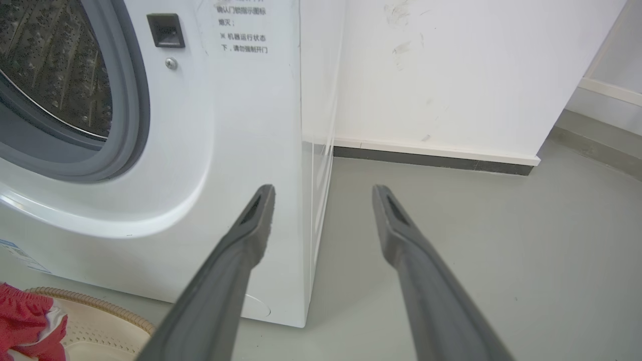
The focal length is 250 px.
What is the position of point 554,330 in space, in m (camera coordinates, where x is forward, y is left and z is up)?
(0.453, -0.457, -0.299)

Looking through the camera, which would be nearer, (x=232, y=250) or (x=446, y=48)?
(x=232, y=250)

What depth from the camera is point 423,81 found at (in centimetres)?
73.7

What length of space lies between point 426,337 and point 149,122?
0.272 metres

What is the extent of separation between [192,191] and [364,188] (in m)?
0.608

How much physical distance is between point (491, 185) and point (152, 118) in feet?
3.059

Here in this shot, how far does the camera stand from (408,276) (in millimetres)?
74

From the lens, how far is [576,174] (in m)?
0.860

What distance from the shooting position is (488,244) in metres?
0.622

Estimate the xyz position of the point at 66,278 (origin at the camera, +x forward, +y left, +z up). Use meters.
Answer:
(0.481, 0.517, -0.208)

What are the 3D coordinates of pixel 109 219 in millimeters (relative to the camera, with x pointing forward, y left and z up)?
(339, 295, -60)

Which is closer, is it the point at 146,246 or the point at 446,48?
the point at 146,246

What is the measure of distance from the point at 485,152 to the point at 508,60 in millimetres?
294

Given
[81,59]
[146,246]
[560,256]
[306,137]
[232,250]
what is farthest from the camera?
[560,256]

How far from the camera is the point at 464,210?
719 millimetres

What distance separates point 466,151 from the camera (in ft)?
2.749

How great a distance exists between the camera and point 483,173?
34.09 inches

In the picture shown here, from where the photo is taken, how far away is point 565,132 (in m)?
1.032

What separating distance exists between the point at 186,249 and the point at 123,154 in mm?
141

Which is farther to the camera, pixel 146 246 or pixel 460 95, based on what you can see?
pixel 460 95

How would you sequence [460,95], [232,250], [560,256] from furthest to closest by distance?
[460,95]
[560,256]
[232,250]

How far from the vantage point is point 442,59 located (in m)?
0.694

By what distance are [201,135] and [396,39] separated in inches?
25.97
